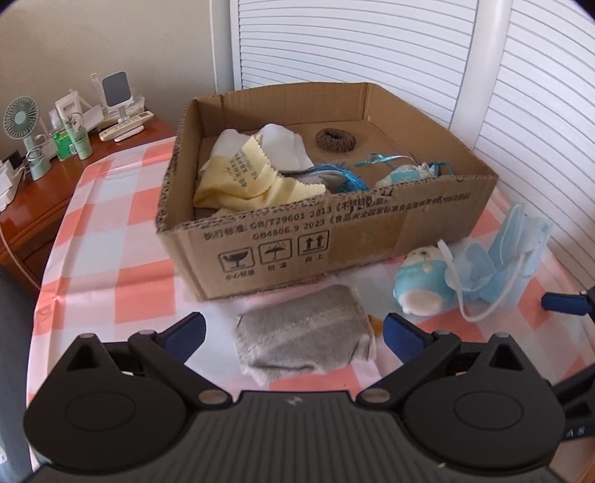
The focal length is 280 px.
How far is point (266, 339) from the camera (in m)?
0.165
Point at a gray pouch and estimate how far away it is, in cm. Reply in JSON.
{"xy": [321, 331], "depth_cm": 16.2}
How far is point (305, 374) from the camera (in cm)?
16.4
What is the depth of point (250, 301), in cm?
19.8
